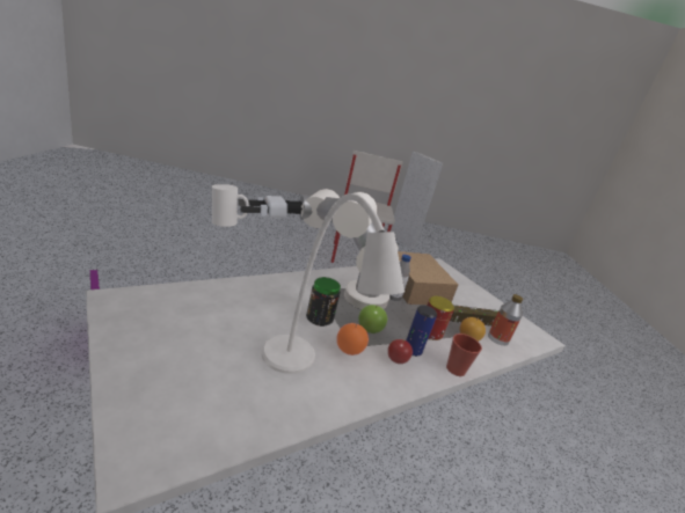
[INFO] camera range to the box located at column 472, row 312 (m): 1.227
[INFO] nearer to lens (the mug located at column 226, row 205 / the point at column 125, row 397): point at column 125, row 397
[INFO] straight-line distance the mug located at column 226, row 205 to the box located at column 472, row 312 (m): 0.837
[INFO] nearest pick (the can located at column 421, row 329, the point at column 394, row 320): can located at column 421, row 329
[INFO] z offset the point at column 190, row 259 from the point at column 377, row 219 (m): 2.142
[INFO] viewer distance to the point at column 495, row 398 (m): 2.100
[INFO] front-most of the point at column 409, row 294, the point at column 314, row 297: point at column 314, row 297
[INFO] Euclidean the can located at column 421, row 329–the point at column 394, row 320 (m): 0.182
